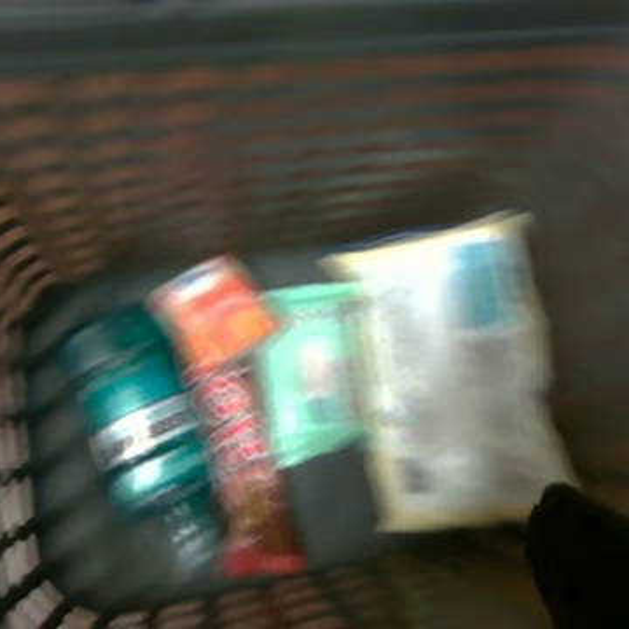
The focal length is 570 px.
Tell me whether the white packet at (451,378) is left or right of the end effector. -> For the white packet at (451,378), it's right.
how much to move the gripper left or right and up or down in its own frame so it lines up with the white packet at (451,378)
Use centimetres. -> The gripper should go 14 centimetres to the right and 14 centimetres down.
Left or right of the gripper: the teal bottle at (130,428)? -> Hmm, left.
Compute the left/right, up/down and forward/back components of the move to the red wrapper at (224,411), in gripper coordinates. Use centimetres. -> The hand-frame displacement from the fingertips to the red wrapper at (224,411) is 2 centimetres to the left, 17 centimetres down and 26 centimetres forward.
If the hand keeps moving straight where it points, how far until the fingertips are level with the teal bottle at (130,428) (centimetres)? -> The teal bottle at (130,428): 23 centimetres.
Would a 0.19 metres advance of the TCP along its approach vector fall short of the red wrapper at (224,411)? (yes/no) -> Yes.
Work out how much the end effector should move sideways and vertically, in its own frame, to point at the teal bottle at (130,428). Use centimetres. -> The alignment correction needed for the teal bottle at (130,428) in the tool frame is 8 centimetres to the left and 16 centimetres down.
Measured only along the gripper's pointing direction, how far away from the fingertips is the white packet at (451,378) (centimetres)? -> That'd be 27 centimetres.
